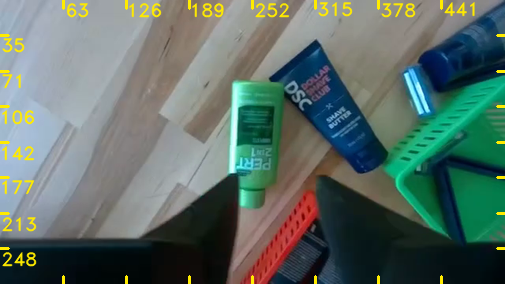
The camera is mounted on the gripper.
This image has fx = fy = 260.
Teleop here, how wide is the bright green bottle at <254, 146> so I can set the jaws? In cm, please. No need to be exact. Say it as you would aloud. four centimetres
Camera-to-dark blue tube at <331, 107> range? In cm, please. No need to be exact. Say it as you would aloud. nineteen centimetres
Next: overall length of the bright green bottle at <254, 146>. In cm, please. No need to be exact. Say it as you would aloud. nine centimetres
